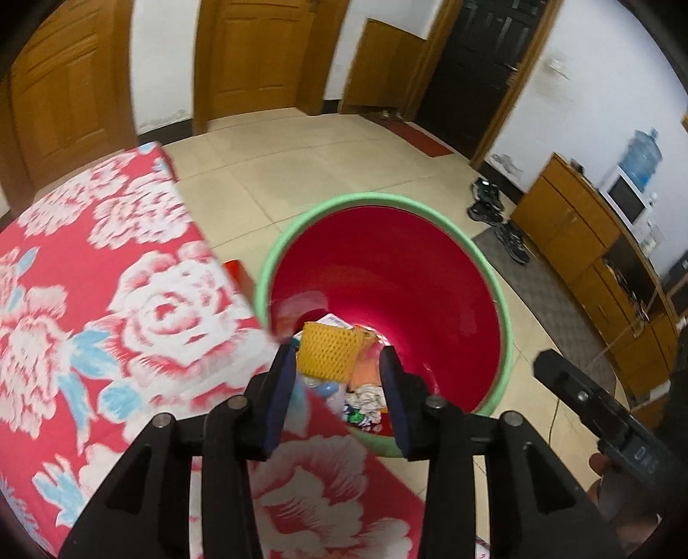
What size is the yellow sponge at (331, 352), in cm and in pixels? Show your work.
Physical span ≈ 8.4 cm
Endpoints: (299, 346), (356, 357)
Span in the image = √((356 − 299)² + (357 − 346)²) = 58 px
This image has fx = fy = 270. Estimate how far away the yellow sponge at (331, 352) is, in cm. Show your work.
Depth = focal length × physical span / span in the image = 270 × 8.4 / 58 = 39.1 cm
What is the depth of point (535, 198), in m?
1.19
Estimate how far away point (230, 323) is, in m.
0.14
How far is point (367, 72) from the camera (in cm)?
158.7
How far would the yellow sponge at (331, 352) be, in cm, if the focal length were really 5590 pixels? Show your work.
Depth = focal length × physical span / span in the image = 5590 × 8.4 / 58 = 809.6 cm
